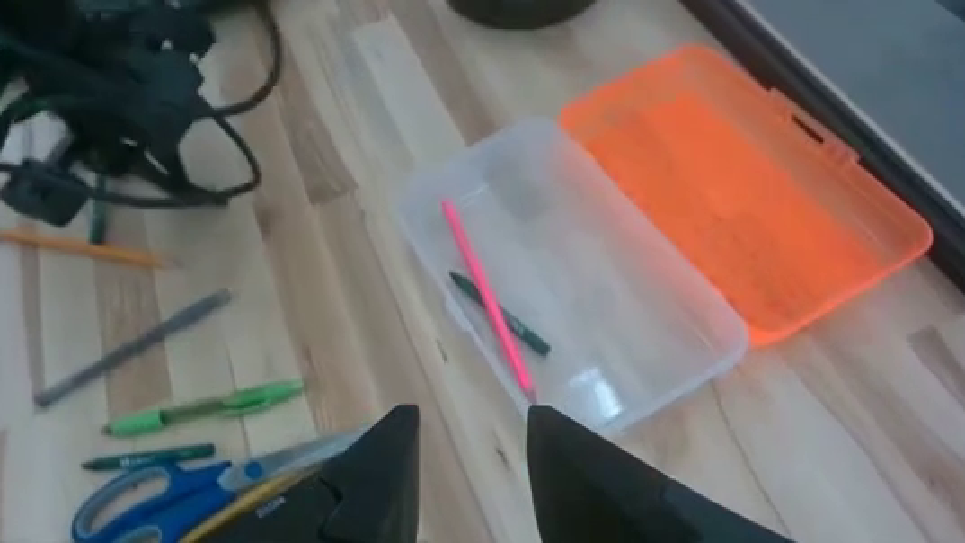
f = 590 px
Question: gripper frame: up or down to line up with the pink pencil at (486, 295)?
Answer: down

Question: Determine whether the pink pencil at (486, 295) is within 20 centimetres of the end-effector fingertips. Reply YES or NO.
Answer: NO

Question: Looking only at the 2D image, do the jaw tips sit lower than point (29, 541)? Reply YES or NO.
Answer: NO

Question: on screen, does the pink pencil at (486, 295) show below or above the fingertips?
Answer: above

